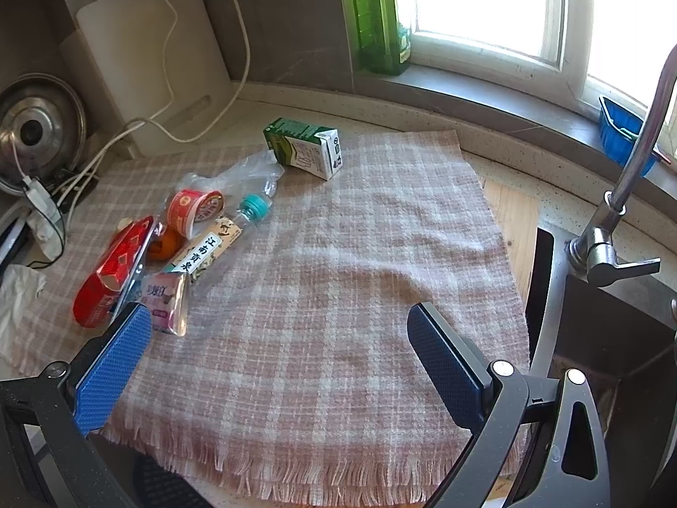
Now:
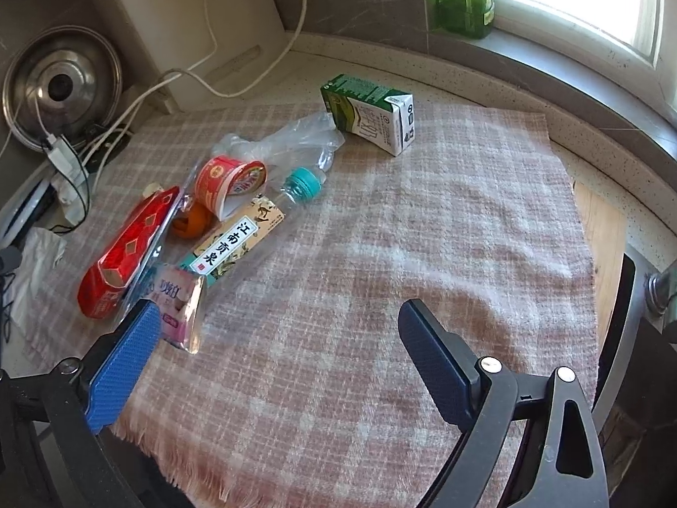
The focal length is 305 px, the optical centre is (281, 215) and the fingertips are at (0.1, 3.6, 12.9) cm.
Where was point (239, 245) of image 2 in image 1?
[208, 254]
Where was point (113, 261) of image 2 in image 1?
[110, 270]
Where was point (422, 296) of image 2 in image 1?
[355, 277]
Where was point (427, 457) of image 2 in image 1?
[384, 398]
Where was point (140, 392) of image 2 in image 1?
[132, 391]
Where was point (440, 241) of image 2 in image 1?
[366, 238]
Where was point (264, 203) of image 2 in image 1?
[225, 221]
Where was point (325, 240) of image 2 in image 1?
[275, 249]
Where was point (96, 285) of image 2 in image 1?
[95, 292]
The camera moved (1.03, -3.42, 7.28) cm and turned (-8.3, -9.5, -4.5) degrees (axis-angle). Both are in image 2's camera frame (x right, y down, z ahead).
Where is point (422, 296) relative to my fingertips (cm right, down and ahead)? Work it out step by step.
Match in image 1: (355, 277)
Lens distortion: too large to triangulate
Depth ≈ 20.7 cm
Right of the camera ≈ 10.7 cm
Down from the camera ≈ 6.1 cm
Offset = (right, down, depth) - fingertips = (10.7, 6.1, 20.7) - (0.1, 3.6, 12.9) = (10.6, 2.5, 7.8) cm
If I closed now, would that point be between the fingertips? no
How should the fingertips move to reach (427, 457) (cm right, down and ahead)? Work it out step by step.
Match in image 1: (384, 398)
Lens distortion: too large to triangulate
Depth ≈ 13.7 cm
Right of the camera ≈ 9.7 cm
Down from the camera ≈ 16.1 cm
Offset = (right, down, depth) - fingertips = (9.7, 16.1, 13.7) - (0.1, 3.6, 12.9) = (9.6, 12.5, 0.8) cm
If I closed now, would that point be between the fingertips? no
